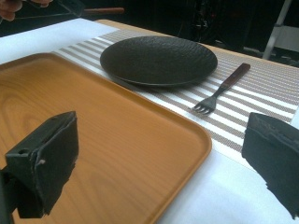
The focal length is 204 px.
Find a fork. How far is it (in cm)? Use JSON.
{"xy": [221, 89], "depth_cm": 31.4}
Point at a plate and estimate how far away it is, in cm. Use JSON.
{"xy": [157, 61], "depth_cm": 38.7}
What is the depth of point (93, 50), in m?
0.45
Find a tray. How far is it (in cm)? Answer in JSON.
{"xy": [83, 131], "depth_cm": 24.8}
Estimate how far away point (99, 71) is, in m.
0.37
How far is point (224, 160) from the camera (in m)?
0.21
